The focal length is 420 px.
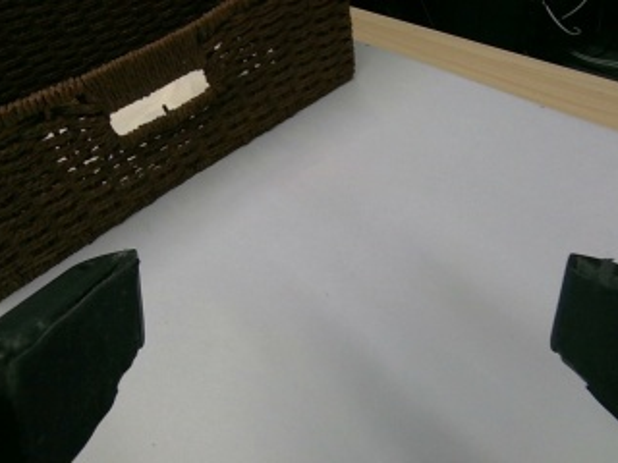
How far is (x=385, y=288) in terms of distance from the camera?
0.26 metres

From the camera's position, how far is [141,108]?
0.998 feet

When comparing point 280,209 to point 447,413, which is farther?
point 280,209

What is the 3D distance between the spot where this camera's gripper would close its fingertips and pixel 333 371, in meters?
0.14

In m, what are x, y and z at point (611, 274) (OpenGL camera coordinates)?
(0.051, -0.007, -0.070)

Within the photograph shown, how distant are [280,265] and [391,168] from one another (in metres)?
0.12

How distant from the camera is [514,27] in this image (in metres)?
1.25

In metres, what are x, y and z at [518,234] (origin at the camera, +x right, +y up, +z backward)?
(0.133, -0.002, -0.267)

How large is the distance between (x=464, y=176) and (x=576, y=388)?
157mm

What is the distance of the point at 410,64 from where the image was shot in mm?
416

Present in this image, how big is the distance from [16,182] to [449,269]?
28.1 centimetres

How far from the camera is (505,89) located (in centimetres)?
40.5

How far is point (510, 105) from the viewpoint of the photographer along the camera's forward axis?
0.35 metres

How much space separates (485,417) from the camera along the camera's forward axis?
20.3cm

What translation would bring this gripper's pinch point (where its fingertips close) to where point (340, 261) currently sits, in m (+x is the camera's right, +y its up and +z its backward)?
(0.013, -0.013, -0.165)

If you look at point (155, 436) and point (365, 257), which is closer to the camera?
point (155, 436)

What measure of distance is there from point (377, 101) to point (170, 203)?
0.20 meters

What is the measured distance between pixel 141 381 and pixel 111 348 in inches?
7.62

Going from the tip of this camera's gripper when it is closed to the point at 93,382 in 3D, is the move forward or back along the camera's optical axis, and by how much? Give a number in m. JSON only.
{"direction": "back", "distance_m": 0.042}

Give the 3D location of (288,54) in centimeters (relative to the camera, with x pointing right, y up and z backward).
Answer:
(-1.7, 15.0, -35.5)

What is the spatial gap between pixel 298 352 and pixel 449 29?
4.685 feet

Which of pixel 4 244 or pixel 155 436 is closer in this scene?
pixel 155 436

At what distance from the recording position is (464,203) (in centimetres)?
29.1

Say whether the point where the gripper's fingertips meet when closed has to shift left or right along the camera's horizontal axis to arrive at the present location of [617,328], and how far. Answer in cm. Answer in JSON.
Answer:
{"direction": "right", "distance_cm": 4.4}

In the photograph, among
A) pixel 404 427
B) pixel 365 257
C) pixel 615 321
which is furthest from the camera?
pixel 365 257

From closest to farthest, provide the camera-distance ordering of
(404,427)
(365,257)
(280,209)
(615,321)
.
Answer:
(615,321), (404,427), (365,257), (280,209)

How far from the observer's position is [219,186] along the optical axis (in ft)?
1.13
